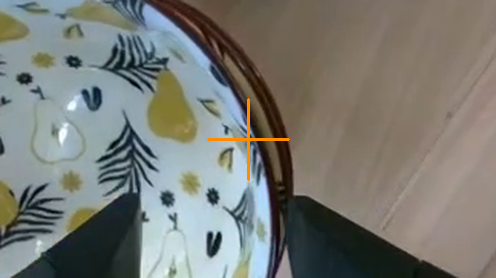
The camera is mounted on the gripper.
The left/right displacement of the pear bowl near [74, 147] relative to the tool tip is 5 cm left.
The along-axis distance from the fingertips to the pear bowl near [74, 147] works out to 6 cm.
